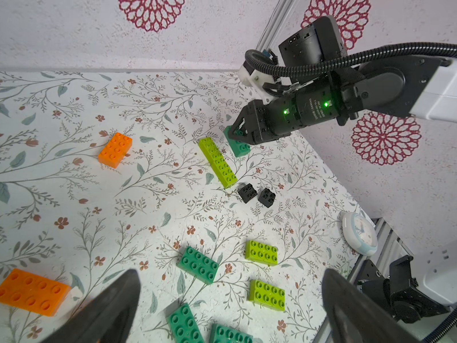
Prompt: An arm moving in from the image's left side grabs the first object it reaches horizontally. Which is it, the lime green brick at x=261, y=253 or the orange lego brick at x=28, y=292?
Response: the orange lego brick

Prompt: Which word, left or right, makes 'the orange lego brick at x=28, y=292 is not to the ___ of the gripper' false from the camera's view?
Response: left

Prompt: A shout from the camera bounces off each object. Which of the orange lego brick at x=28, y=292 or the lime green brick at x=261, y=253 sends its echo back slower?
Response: the lime green brick

